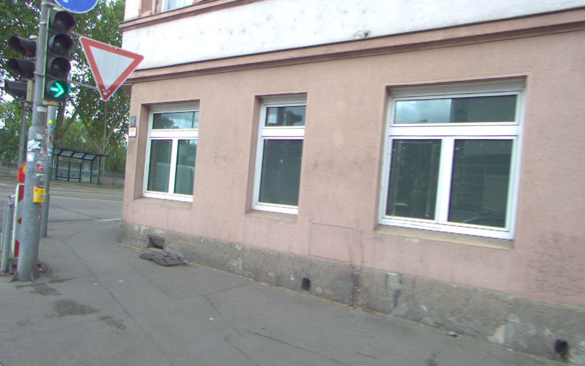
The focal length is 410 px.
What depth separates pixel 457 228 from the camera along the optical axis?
524cm

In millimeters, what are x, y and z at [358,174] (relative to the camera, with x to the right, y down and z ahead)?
(901, -114, 5723)

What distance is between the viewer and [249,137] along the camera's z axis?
22.1ft

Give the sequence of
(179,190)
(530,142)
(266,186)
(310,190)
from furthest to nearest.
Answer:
(179,190)
(266,186)
(310,190)
(530,142)

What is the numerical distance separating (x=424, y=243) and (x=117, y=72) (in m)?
4.57

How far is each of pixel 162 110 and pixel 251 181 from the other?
2748 mm

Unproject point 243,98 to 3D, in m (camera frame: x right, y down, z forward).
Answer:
(-0.81, -1.34, 6.84)

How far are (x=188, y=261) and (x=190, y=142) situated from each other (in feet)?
6.87

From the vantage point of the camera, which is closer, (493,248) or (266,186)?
(493,248)

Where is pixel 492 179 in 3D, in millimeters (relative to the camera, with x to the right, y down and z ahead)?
(2389, -33, 5069)

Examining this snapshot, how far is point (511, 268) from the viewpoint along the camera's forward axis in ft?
15.5

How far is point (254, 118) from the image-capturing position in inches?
265

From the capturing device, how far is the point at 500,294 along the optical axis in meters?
4.73

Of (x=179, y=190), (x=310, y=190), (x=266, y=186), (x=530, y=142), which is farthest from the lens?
(x=179, y=190)

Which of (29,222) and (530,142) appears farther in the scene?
(29,222)

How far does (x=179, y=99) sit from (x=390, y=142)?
400cm

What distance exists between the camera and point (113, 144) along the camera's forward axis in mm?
45176

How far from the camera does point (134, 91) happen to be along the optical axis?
8266mm

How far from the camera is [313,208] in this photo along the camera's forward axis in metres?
6.04

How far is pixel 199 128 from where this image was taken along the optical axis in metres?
7.26

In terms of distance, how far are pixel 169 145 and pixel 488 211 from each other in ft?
18.4

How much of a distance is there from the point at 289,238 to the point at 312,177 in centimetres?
96
